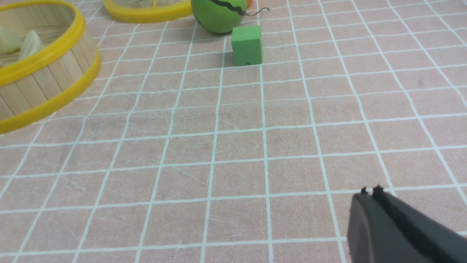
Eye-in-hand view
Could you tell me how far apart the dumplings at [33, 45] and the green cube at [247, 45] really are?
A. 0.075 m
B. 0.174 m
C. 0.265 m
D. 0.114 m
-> C.
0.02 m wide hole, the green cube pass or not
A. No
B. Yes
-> A.
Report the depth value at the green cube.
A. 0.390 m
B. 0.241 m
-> A.
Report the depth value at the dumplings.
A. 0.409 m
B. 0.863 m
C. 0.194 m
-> A.
